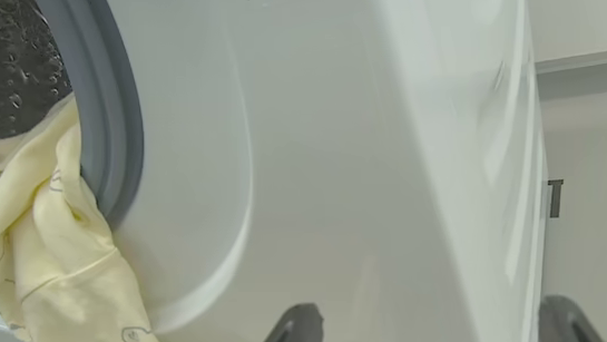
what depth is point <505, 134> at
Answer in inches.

Around 14.9 inches.

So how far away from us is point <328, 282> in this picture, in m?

Around 0.297 meters.

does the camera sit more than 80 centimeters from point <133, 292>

Nope.

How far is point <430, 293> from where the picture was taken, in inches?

Around 10.8 inches.

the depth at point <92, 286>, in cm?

Around 35.7 centimeters.

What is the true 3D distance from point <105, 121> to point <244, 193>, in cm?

Around 8.1 centimeters.

